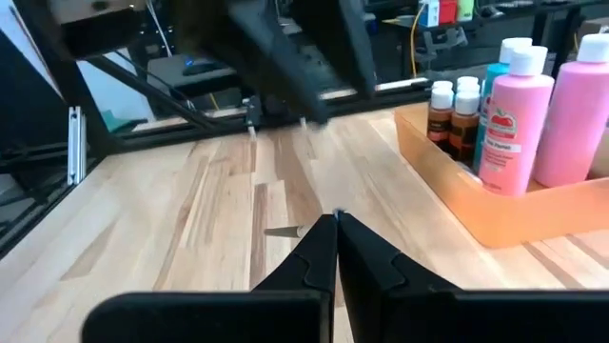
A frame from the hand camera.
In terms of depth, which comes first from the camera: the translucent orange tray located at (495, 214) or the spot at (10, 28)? the translucent orange tray located at (495, 214)
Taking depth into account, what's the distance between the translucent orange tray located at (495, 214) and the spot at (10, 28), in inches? 133.5 in
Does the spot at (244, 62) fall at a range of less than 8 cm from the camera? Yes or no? no
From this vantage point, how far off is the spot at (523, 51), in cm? 28.4 cm
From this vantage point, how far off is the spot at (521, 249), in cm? 29.2 cm
